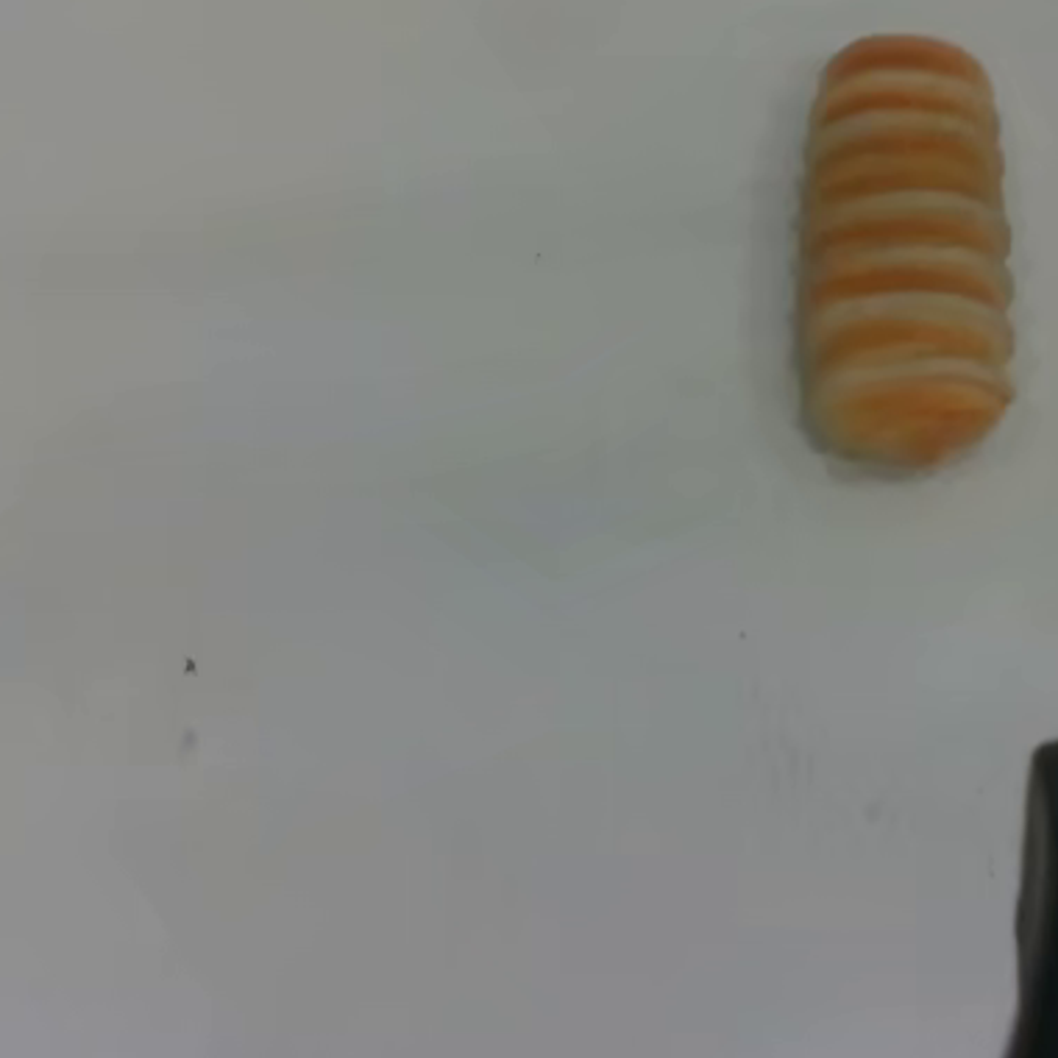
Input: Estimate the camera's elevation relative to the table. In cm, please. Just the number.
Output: 46.7
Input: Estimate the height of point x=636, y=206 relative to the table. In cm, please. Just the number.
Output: 0.0
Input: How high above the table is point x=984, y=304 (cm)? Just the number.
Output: 3.5
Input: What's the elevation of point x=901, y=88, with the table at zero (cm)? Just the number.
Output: 4.1
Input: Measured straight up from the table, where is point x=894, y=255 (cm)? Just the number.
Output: 3.8
